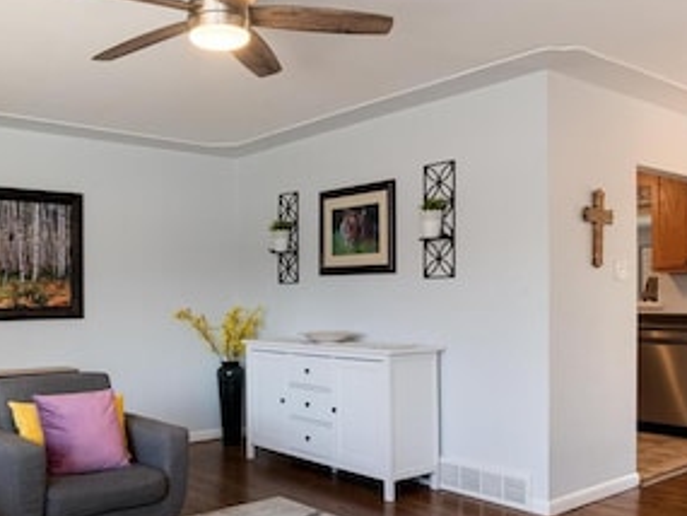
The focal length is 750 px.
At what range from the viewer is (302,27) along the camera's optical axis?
2.68 m

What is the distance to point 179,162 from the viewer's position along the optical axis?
5972 mm

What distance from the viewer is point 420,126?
4.78 metres

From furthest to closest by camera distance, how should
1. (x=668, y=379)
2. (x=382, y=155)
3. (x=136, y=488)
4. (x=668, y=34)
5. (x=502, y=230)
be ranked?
(x=668, y=379)
(x=382, y=155)
(x=502, y=230)
(x=668, y=34)
(x=136, y=488)

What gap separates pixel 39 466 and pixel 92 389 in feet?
2.32

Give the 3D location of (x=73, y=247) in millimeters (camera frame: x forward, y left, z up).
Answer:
(5264, 1942, 72)

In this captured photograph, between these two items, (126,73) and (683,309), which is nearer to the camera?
(126,73)

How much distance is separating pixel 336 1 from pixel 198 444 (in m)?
3.80

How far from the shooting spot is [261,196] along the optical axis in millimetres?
6079

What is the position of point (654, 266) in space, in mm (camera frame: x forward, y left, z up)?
(6522, -2611, -88)

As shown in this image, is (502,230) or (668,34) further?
(502,230)

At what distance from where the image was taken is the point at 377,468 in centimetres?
429

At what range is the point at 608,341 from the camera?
4.44 metres

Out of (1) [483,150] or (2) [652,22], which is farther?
(1) [483,150]

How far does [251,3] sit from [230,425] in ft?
12.8

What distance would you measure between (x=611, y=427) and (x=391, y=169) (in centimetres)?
208

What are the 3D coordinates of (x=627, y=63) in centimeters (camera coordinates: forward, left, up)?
(401, -145, 98)

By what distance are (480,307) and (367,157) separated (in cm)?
138

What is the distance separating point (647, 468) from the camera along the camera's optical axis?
4997 mm

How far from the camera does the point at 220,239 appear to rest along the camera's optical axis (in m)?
6.21

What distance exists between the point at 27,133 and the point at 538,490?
4.01 metres

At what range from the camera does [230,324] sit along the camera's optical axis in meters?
5.78

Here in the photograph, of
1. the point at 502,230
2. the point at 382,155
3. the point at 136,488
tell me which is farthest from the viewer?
the point at 382,155
